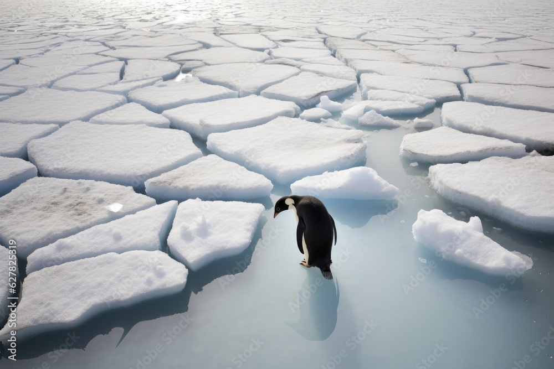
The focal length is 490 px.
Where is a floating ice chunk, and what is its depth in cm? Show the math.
Location: (112, 152)
Edge pixels: (29, 154), (199, 151)
Size in pixels = sqrt((199 - 29)**2 + (154 - 151)**2) = 170 px
Actual size ~ 156.1 cm
Distance from the camera = focal length * actual size / size in pixels = 490 * 156.1 / 170 = 449.9 cm
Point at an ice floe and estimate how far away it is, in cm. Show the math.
Location: (298, 152)
Edge pixels: (207, 145), (364, 150)
Size in pixels = sqrt((364 - 207)**2 + (150 - 145)**2) = 157 px
Actual size ~ 145.5 cm
Distance from the camera = focal length * actual size / size in pixels = 490 * 145.5 / 157 = 454.1 cm
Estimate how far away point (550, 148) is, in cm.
434.4
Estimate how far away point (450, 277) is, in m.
3.107
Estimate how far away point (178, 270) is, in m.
3.082
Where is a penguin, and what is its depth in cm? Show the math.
Location: (312, 230)
Edge pixels: (295, 195), (332, 279)
Size in pixels = sqrt((332 - 295)**2 + (279 - 195)**2) = 92 px
Actual size ~ 57.6 cm
Distance from the camera = focal length * actual size / size in pixels = 490 * 57.6 / 92 = 306.8 cm
